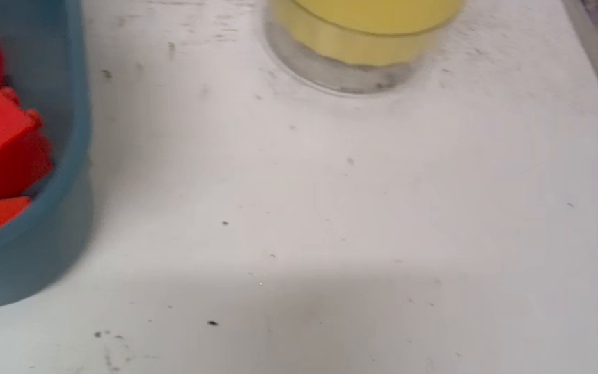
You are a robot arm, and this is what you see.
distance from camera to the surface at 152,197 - 0.22 m
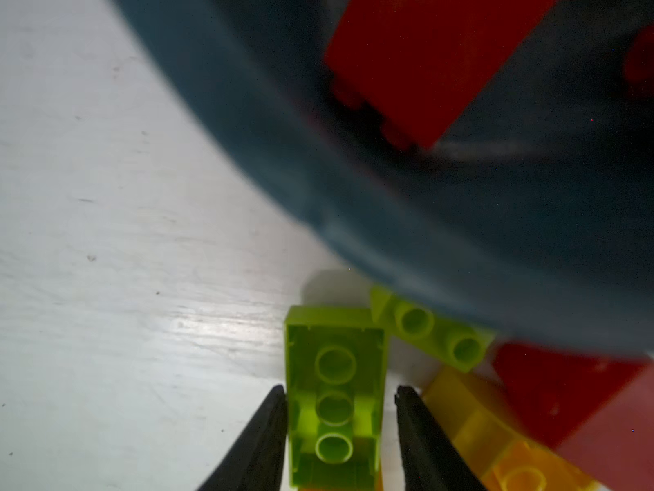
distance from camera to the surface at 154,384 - 0.11 m
